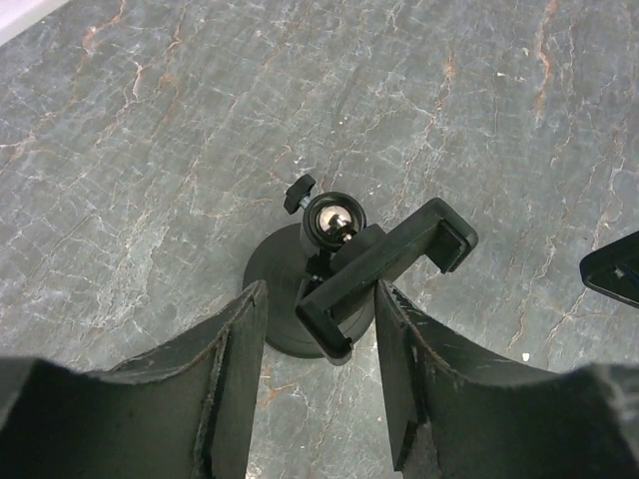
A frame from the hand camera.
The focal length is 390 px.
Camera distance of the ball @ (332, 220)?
16.3 cm

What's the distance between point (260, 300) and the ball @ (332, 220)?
5.0 cm

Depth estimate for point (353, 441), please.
30.0 cm

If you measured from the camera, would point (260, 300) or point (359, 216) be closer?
Point (260, 300)

